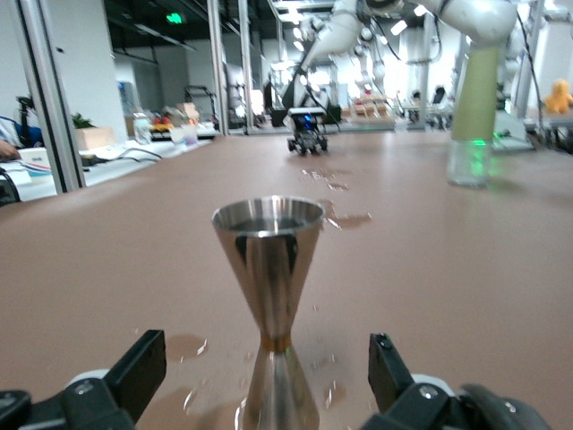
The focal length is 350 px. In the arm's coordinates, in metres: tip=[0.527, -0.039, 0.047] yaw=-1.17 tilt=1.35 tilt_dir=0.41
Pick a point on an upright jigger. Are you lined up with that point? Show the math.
Upright jigger: pixel (269, 270)
Going straight down, the gripper lands at: (267, 350)
Offset right in the image ≈ 0.006 m
Offset up in the image ≈ -0.012 m (as if seen from straight overhead; perspective puts the point's pixel above the landing spot)
Image right, in the arm's axes = (cos(yaw), sin(yaw)) = (cos(-1.17), sin(-1.17)) = (0.390, -0.921)
Image up, in the arm's axes = (-sin(yaw), cos(yaw)) = (0.921, 0.390)
Move = offset right × image right + offset up × image up = 0.006 × (0.390, -0.921) + (-0.012) × (0.921, 0.390) = (-0.009, -0.010) m
Goal = tip + move = (0.527, -0.039) + (-0.009, -0.010) = (0.518, -0.049) m
Distance to move = √((-0.009)² + (-0.010)²) = 0.013 m
Lined up (within 0.02 m)? 0.013 < 0.02, so yes
